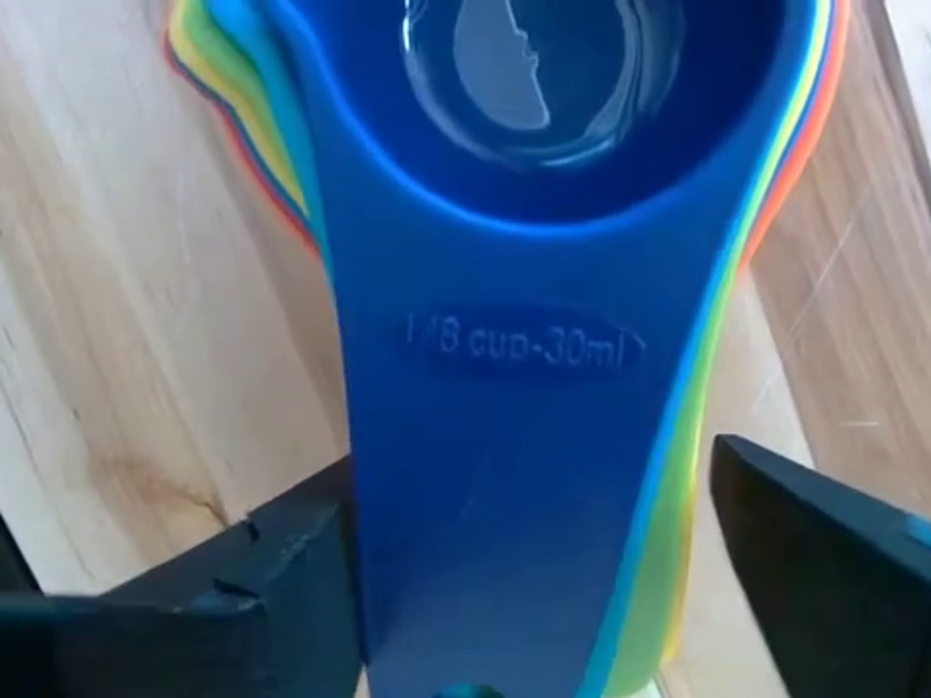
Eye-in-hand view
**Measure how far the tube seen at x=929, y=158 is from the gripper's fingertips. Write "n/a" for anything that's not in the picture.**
n/a

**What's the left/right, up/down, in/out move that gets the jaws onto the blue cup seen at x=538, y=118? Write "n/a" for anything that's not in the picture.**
0.2 in left; 2.2 in up; 0.6 in back.

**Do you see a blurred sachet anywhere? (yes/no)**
No.

